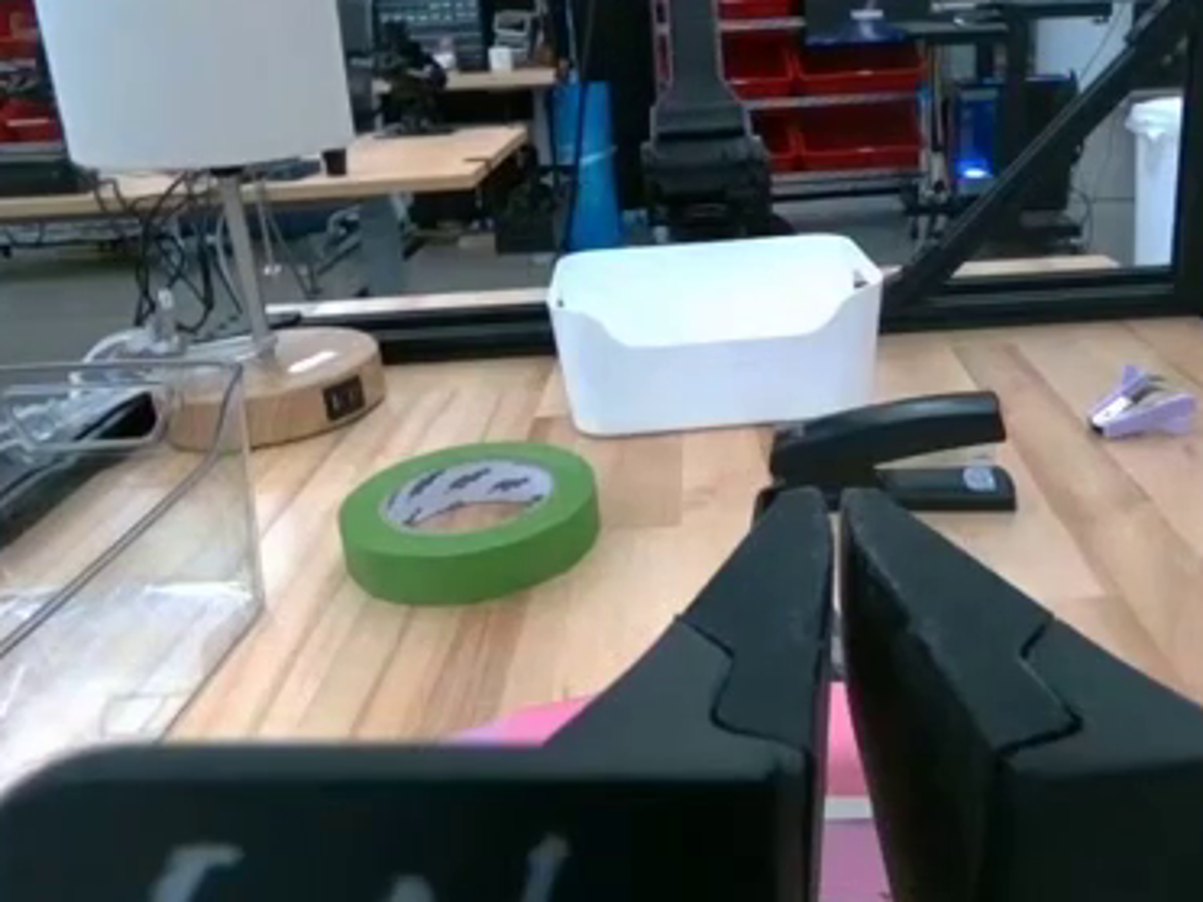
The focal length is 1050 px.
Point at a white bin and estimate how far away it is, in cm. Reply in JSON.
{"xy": [768, 347], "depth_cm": 60.1}
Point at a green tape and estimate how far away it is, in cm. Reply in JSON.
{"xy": [415, 564], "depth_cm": 45.0}
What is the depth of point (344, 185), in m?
1.977
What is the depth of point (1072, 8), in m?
3.749
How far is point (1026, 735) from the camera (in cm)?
6.0
